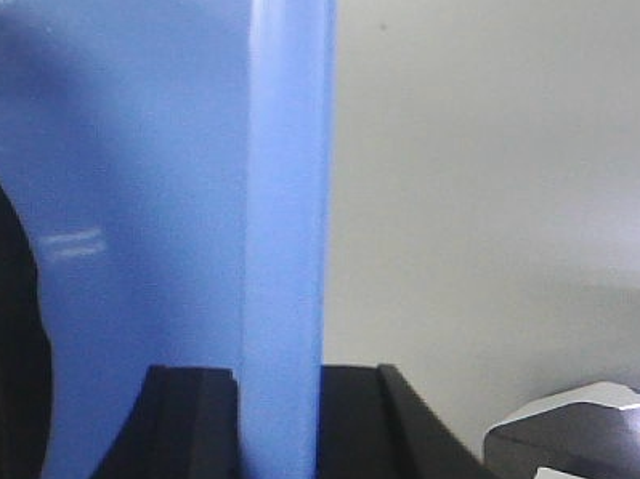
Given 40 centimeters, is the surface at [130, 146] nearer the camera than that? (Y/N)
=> Y
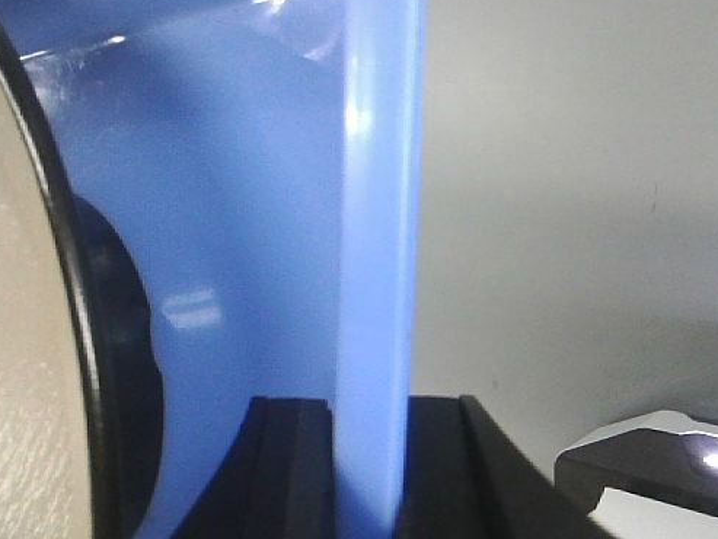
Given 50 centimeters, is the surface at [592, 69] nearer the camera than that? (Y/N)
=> N
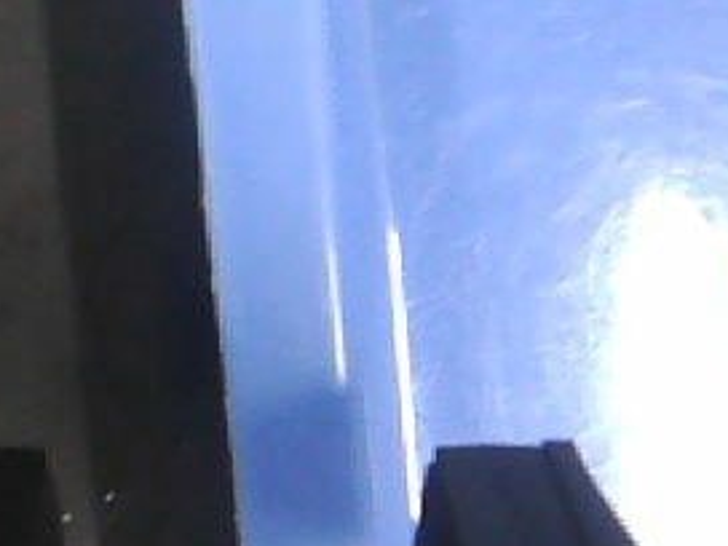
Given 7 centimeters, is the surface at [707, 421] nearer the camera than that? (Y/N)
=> N
